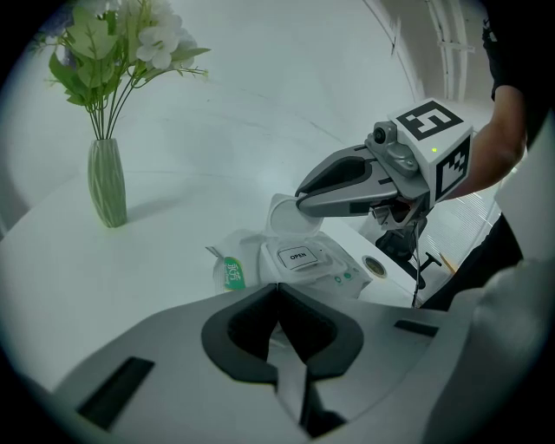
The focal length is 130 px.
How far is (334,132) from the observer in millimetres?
613

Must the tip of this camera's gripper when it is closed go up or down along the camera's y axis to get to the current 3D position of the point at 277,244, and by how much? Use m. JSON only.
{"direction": "up", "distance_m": 0.027}

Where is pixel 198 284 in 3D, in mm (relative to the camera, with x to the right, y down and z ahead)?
(-94, 72, 131)

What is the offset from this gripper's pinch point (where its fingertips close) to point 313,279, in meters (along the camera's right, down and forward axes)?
(0.028, 0.006, 0.016)

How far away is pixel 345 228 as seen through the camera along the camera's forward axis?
41.7 cm

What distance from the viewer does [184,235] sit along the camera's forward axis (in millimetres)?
182

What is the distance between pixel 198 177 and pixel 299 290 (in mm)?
476

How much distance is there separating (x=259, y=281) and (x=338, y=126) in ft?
2.78

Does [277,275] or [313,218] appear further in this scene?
[313,218]

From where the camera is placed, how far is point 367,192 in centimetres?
10.9

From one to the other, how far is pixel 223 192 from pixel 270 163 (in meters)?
0.29

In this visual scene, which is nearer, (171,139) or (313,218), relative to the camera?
(313,218)

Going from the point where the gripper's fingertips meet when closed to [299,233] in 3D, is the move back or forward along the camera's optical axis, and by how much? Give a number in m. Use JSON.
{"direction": "forward", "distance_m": 0.054}

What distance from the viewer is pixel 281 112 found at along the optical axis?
44.0 cm

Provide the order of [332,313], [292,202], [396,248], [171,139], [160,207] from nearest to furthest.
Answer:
[332,313] → [292,202] → [160,207] → [171,139] → [396,248]

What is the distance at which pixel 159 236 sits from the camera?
0.528 feet

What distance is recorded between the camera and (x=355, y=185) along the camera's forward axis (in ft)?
0.38

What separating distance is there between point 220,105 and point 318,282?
1.819 ft

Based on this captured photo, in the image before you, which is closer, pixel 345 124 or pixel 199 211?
pixel 199 211

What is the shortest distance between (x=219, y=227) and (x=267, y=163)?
0.42 metres

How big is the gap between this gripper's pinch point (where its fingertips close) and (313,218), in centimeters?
8.3

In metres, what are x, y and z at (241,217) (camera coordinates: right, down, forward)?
(-0.081, -0.011, 0.281)

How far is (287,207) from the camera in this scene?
15.2 cm

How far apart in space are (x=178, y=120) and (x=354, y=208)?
53.7cm

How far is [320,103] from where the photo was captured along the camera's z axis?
1.582 ft

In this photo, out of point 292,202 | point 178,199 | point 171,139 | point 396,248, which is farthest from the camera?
point 396,248

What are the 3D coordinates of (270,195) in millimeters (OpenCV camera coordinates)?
(-26, -94, 455)
